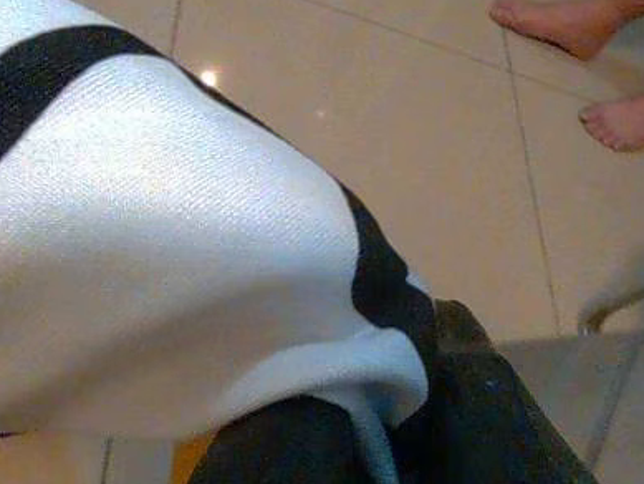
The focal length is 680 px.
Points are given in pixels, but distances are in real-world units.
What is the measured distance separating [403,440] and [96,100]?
0.048 metres

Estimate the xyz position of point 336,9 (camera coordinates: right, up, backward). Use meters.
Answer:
(0.021, 0.318, -0.939)

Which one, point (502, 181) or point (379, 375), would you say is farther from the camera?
point (502, 181)

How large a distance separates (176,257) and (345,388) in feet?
0.070

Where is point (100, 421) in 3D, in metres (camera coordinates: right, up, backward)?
(-0.025, -0.020, -0.075)

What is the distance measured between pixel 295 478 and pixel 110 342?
0.023 metres

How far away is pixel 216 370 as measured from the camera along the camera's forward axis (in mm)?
69

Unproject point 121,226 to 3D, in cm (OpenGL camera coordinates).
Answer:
(-1.9, 0.1, -6.4)

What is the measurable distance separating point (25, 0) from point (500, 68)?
101.9cm

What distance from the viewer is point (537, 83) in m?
1.037

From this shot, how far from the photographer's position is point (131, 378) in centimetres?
6.9

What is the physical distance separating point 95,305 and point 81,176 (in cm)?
1.3

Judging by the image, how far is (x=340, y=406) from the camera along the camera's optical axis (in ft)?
0.222

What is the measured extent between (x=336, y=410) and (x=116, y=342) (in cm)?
2.3

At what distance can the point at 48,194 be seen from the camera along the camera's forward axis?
0.210 feet

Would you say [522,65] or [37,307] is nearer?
[37,307]

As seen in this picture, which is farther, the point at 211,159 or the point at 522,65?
the point at 522,65

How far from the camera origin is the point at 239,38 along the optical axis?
0.868 metres

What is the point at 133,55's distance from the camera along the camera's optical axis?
0.230 feet

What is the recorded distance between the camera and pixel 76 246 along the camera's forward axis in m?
0.064

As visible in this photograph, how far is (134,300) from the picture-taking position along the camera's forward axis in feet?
0.214
